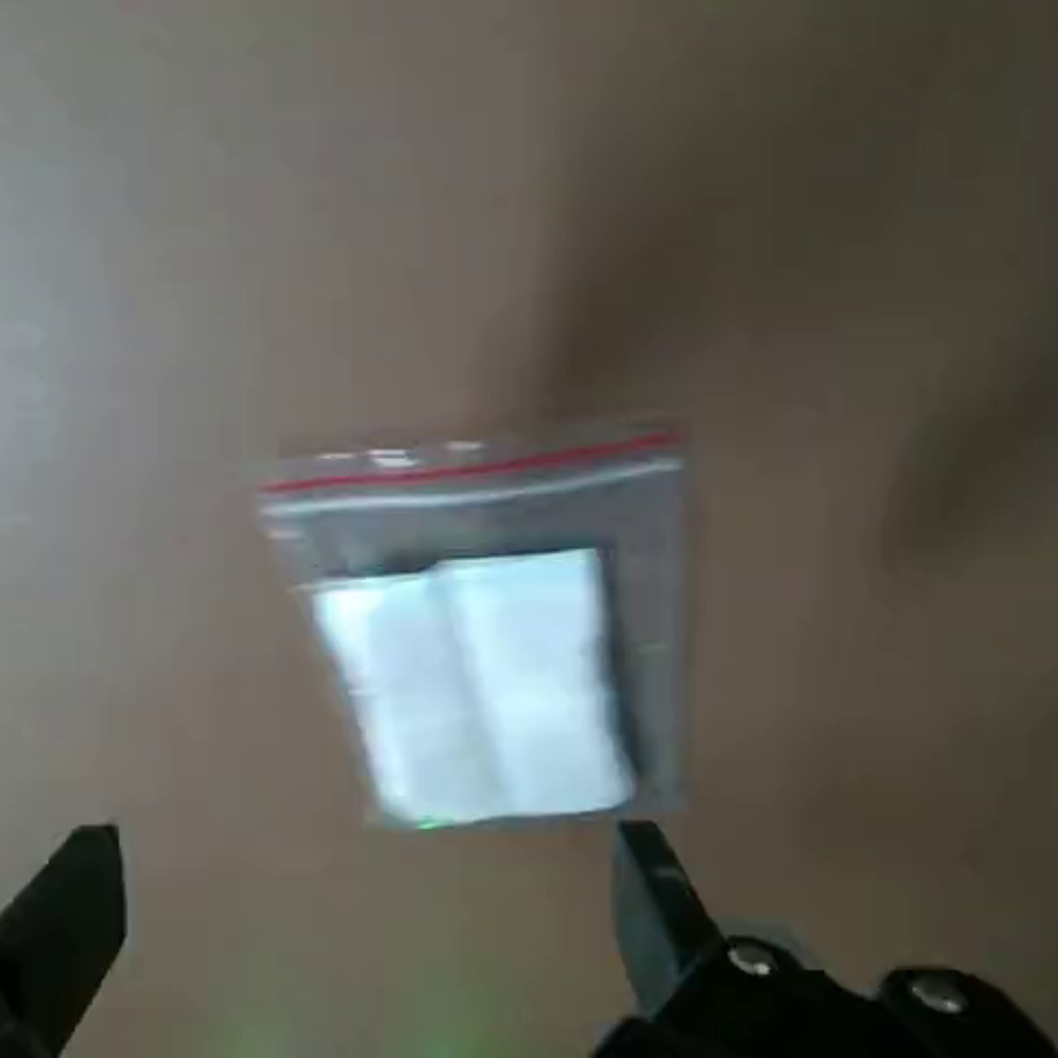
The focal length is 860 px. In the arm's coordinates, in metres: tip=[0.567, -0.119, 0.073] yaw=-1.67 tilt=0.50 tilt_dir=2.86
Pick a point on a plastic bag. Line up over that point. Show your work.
Plastic bag: at (490, 585)
Going straight down, the gripper lands at: (413, 604)
Error right in the picture ≈ 0.018 m
Error up in the picture ≈ 0.008 m
Picture right, in the arm's axes = (cos(yaw), sin(yaw)) = (cos(-1.67), sin(-1.67)) = (-0.099, -0.995)
Picture up, in the arm's axes = (-sin(yaw), cos(yaw)) = (0.995, -0.099)
Move = error right × picture right + error up × picture up = 0.018 × (-0.099, -0.995) + 0.008 × (0.995, -0.099) = (0.006, -0.019) m
New position = tip + move = (0.567, -0.119) + (0.006, -0.019) = (0.573, -0.138) m
Length of the move = √(0.006² + (-0.019)²) = 0.01992 m
Lined up before the move (within 0.02 m)? 0.01992 < 0.02, so yes
